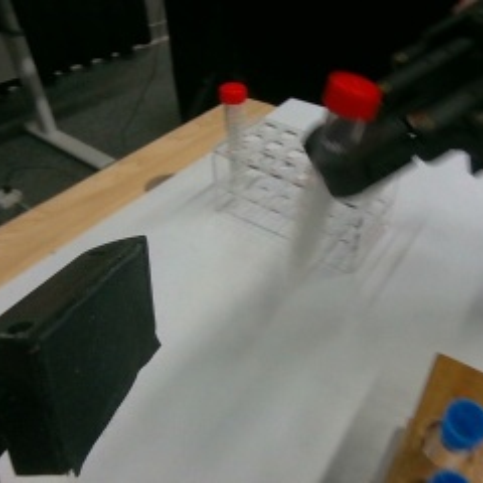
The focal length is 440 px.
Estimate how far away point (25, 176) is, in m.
1.527
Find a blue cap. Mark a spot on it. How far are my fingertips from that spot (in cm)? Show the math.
Where the fingertips would meet: pixel (343, 271), depth: about 11.4 cm
Blue cap: pixel (463, 421), depth: about 16.1 cm
Forward = object depth - fingertip depth = 16.1 - 11.4 = 4.7 cm
Right of the fingertips: about 4.9 cm
Down from the fingertips: about 5.9 cm
Total distance = sqrt(forward^2 + right^2 + down^2) = sqrt(4.7^2 + 4.9^2 + 5.9^2) = 9.0 cm
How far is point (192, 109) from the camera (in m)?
1.601
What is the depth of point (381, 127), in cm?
18.8
